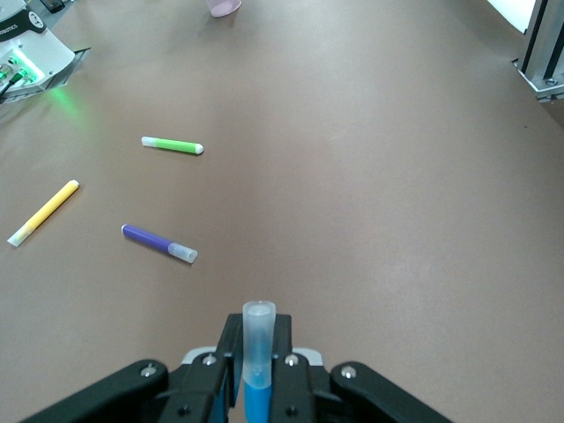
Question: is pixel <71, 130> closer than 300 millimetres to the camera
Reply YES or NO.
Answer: NO

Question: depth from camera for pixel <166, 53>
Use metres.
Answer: 0.802 metres

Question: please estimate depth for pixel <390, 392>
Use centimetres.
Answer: 10.1 centimetres

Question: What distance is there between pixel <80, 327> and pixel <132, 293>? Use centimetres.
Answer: 6.9 centimetres

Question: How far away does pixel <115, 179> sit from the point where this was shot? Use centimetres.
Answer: 54.8 centimetres

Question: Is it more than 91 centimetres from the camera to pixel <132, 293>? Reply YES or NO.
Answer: NO

